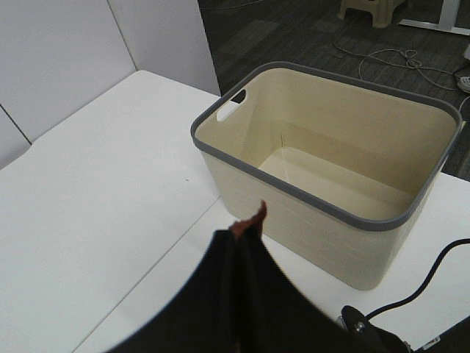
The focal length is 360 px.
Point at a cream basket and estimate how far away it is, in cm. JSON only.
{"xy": [294, 193], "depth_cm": 47.4}
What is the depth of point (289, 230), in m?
0.579
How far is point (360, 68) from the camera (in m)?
2.222
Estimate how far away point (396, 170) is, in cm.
66.0
